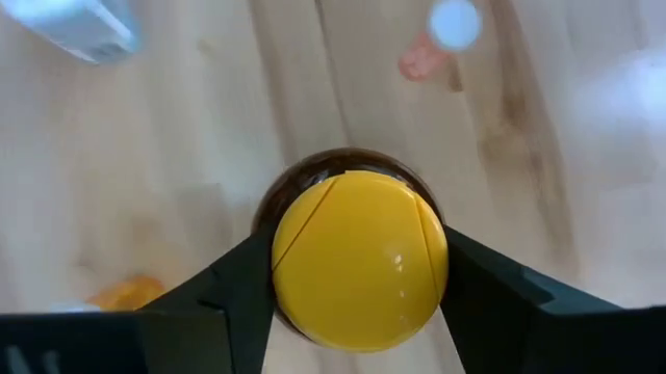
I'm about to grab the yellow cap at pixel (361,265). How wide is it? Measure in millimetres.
43 millimetres
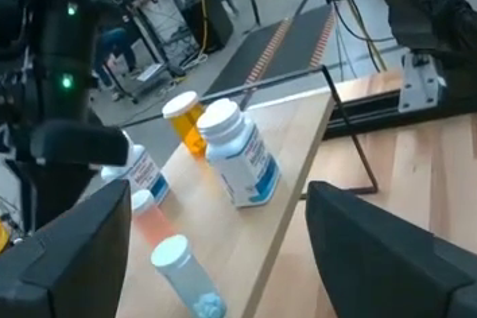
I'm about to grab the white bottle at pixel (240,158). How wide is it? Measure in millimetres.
45 millimetres
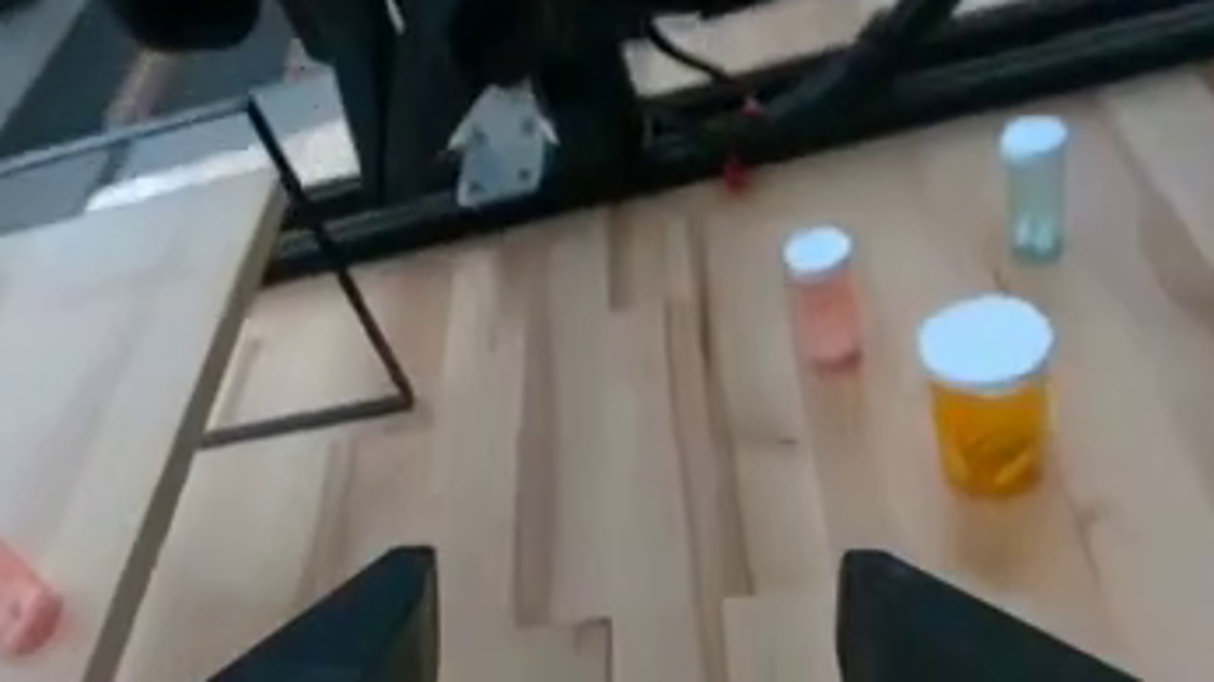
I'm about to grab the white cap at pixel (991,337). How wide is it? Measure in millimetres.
44 millimetres
